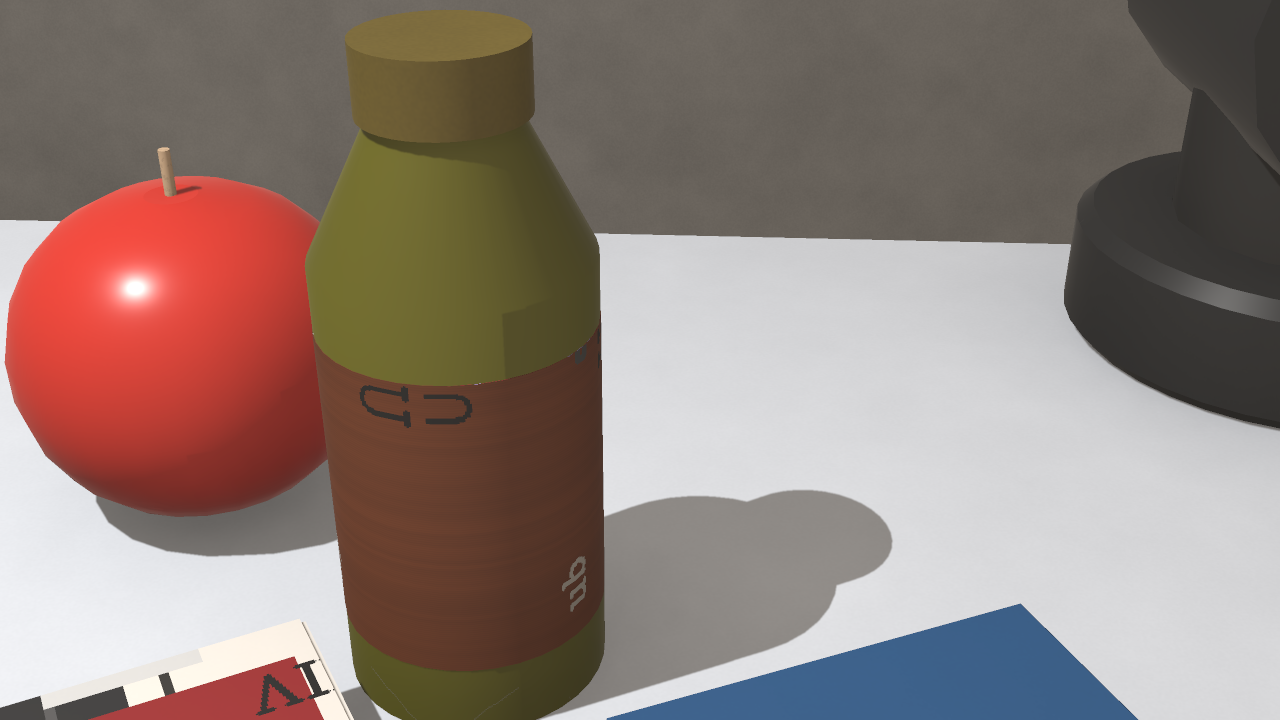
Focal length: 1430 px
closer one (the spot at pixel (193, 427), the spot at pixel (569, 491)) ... spot at pixel (569, 491)
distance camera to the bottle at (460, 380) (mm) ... 232
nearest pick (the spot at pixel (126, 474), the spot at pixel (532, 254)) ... spot at pixel (532, 254)
